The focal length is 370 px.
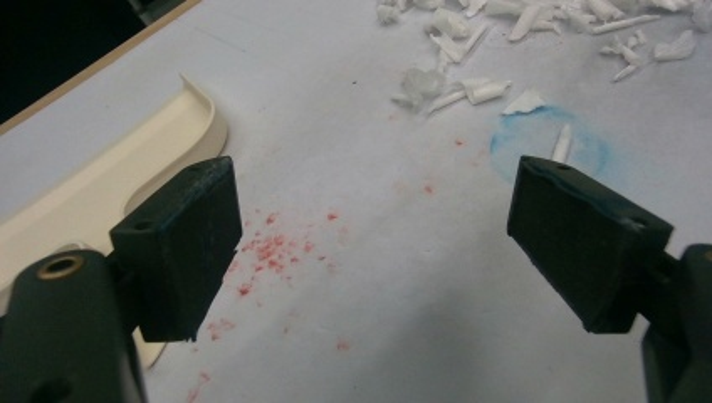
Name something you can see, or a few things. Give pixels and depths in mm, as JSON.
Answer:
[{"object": "faint blue stain", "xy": [549, 146], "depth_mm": 157}]

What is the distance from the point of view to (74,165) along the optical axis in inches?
10.49

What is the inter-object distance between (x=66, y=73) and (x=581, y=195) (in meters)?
1.832

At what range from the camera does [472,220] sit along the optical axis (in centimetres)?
14.8

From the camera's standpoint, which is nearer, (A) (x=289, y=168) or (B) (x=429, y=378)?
(B) (x=429, y=378)

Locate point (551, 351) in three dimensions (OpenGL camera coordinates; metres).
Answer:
(0.062, -0.047, -0.114)

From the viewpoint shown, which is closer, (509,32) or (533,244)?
(533,244)

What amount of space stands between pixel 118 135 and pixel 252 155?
13.6cm

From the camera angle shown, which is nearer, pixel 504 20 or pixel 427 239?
pixel 427 239

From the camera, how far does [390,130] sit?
0.628 feet

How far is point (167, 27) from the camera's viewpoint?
0.373 meters

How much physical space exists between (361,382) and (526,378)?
5.3 centimetres

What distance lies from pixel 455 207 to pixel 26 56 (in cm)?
178.0

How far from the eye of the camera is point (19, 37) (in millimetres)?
1278

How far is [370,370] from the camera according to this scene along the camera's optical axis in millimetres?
127

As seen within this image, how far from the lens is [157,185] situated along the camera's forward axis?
0.647ft

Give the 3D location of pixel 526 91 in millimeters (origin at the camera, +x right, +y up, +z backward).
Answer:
(83, 54, -177)

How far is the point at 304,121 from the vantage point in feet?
0.708
